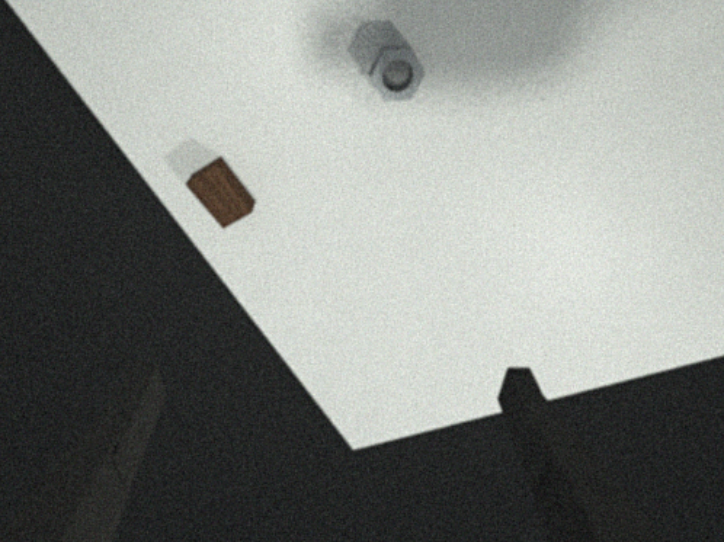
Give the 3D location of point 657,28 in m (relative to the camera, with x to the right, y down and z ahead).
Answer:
(0.232, -0.192, 0.368)

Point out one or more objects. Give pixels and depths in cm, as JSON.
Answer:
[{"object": "nut", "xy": [407, 85], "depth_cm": 36.5}, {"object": "block", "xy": [221, 192], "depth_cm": 40.3}]

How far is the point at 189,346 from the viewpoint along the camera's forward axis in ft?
5.376

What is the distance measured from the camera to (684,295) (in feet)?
1.759

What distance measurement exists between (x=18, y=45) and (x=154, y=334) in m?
0.983

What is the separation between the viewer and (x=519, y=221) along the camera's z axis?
1.530 feet

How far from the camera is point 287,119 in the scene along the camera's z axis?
39.1cm

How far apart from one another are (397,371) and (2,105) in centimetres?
125.0

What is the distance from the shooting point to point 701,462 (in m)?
2.223

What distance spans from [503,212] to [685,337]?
12.33 inches

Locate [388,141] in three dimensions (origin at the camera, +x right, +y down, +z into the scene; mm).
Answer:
(24, -119, 408)

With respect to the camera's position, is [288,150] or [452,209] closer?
[288,150]

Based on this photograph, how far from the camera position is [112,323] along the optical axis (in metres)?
1.553

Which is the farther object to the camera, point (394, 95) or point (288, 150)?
point (288, 150)

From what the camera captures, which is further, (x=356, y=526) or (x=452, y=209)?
(x=356, y=526)

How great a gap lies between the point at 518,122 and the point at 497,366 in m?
0.323

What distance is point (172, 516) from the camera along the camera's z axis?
2412 millimetres

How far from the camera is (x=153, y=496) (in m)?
2.277
